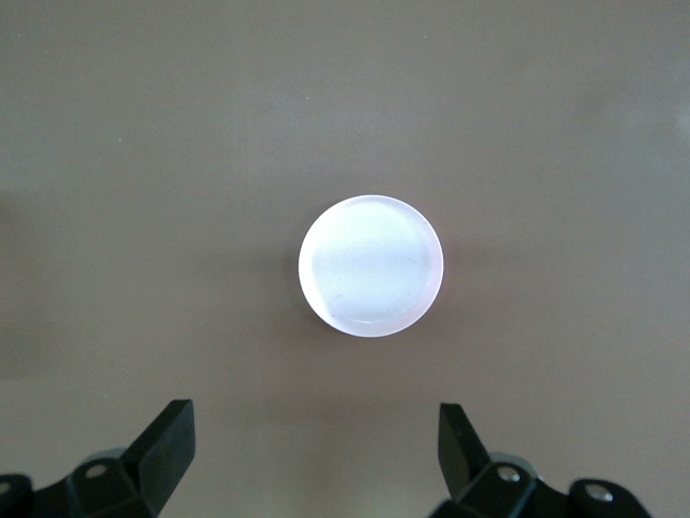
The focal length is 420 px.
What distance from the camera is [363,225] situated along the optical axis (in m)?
0.54

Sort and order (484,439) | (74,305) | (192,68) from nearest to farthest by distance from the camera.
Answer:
1. (192,68)
2. (74,305)
3. (484,439)

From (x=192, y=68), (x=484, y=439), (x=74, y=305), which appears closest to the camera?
(x=192, y=68)

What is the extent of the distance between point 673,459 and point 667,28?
58.9 cm

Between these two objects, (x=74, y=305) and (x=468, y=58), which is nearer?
(x=468, y=58)

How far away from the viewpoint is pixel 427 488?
61.5 cm

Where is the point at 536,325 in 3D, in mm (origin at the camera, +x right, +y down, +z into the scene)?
(258, 89, 569)

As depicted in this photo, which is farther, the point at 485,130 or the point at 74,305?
the point at 74,305

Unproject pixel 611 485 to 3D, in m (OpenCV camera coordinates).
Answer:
(0.063, 0.054, 0.099)

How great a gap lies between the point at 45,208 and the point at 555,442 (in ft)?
2.53

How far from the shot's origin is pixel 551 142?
52.5 cm

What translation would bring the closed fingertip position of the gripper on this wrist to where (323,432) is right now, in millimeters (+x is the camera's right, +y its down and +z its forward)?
(-23, 186, 433)

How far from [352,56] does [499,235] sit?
11.52 inches

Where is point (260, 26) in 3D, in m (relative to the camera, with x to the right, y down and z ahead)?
(-0.105, -0.281, 0.497)

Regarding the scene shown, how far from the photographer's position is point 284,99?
20.17 inches

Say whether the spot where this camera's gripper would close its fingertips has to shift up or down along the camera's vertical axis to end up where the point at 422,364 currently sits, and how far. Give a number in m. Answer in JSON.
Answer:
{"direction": "down", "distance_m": 0.084}

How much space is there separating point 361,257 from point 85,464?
0.45 m

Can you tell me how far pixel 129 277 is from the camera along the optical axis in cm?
55.2

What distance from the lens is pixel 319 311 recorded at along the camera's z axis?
547mm

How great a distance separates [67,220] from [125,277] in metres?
0.10

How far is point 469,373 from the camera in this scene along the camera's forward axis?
58.1 cm

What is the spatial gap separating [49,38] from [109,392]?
1.511 feet

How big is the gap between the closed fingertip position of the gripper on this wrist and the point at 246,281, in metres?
0.41

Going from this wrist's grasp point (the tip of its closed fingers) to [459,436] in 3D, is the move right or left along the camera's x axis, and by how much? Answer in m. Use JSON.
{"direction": "right", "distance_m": 0.044}

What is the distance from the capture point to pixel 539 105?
0.52 m

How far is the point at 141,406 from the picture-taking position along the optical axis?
586 millimetres
